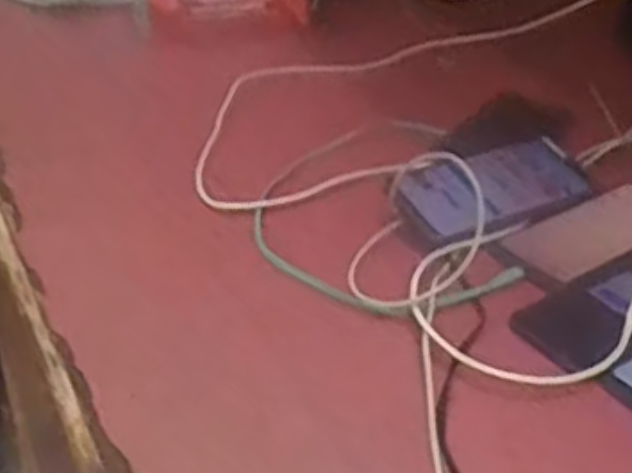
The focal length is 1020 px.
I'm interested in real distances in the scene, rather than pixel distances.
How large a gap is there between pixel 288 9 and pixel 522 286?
51.7 cm

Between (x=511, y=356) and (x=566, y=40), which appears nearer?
(x=511, y=356)

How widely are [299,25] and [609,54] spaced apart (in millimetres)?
351

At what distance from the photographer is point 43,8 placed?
3.814 feet

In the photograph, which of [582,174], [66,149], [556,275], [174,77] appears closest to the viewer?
[556,275]

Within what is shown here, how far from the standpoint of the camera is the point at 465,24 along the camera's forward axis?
117.6cm

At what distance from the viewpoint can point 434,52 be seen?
1063 mm

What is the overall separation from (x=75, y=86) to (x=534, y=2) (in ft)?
1.641

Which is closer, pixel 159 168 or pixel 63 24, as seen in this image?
pixel 159 168

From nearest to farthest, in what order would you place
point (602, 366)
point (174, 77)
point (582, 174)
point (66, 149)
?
point (602, 366), point (582, 174), point (66, 149), point (174, 77)

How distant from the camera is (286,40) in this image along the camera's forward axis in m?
1.140

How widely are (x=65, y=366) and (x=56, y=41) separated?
0.574m

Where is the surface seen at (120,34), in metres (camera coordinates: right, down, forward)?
(-0.214, -0.221, 1.128)

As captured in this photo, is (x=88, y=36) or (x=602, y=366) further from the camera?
(x=88, y=36)

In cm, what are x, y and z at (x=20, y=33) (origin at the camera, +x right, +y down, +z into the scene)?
(-32.3, -22.2, 112.5)

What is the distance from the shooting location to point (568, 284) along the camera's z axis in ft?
2.364

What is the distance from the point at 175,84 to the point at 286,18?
162 millimetres

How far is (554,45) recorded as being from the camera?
3.693 ft

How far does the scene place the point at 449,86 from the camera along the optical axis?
1.078 meters

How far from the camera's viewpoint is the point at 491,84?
1.108 meters

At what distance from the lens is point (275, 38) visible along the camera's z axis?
1.129 meters

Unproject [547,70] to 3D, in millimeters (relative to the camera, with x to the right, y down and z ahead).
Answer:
(257, -184, 1132)

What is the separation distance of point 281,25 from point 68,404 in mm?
617
